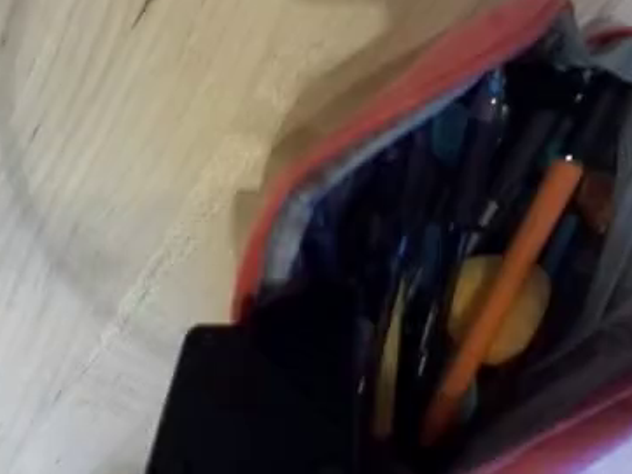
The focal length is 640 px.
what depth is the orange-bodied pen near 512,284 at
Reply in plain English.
From the lens, the orange-bodied pen near 512,284 is about 8.3 inches away.
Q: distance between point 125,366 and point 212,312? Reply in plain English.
The 3D distance between point 125,366 and point 212,312 comes to 1.7 inches.
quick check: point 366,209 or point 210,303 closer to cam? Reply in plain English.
Of point 366,209 and point 210,303, nearest the camera position is point 366,209.
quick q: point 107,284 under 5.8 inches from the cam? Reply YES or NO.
NO
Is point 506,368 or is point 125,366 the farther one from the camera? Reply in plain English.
Comparing point 506,368 with point 125,366, the object at greater depth is point 125,366.
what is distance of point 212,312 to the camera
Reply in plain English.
The range from the camera to point 212,312 is 10.2 inches.
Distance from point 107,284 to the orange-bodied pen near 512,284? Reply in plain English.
The straight-line distance between the orange-bodied pen near 512,284 and point 107,284 is 6.1 inches.
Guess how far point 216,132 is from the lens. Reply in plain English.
Point 216,132 sits 9.4 inches from the camera.
